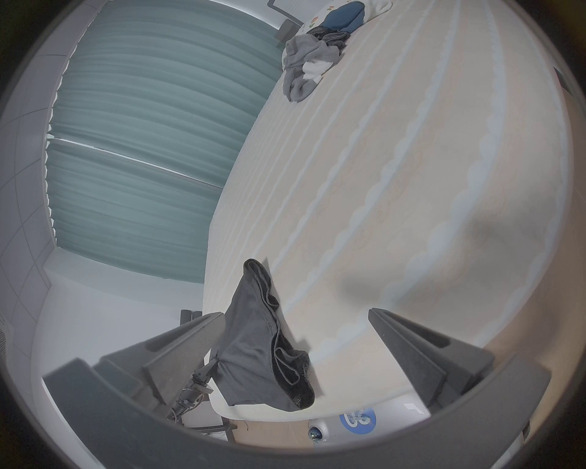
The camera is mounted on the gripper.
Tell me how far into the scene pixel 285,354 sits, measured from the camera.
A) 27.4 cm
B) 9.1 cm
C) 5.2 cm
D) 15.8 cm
D)
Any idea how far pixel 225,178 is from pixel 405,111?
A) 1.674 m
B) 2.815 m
A)
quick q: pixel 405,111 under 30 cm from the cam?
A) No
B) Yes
B)
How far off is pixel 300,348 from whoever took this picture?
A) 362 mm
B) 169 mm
B)
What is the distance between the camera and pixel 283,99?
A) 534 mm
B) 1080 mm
A)
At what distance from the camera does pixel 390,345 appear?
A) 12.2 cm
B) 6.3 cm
B)
